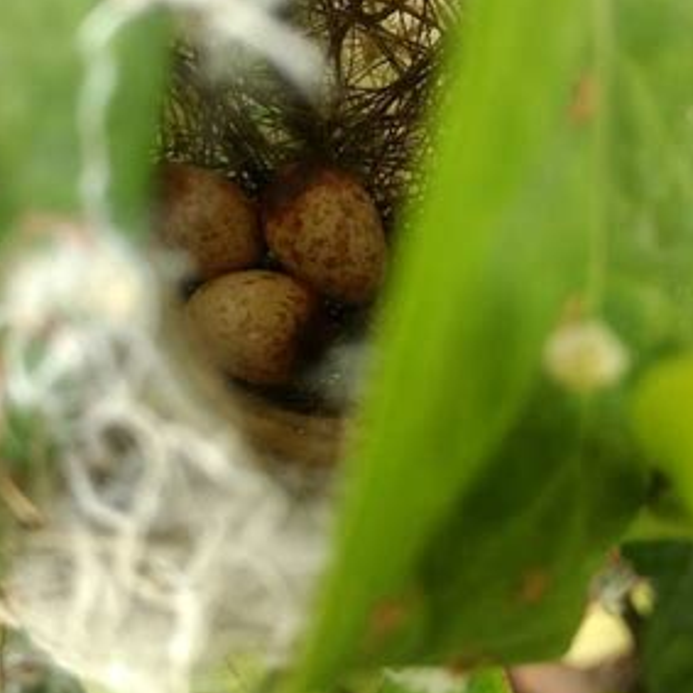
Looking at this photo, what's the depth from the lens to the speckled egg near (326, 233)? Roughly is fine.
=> It's about 9 inches away.
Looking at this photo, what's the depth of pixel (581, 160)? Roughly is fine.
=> It's about 6 inches away.
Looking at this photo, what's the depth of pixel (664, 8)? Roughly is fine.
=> It's about 6 inches away.
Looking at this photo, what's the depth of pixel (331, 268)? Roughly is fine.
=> It's about 9 inches away.
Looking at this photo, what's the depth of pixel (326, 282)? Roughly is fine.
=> It's about 9 inches away.
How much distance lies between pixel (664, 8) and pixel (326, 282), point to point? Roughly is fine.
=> approx 3 inches
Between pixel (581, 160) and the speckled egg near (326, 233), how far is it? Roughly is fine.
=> Estimated: 3 inches.
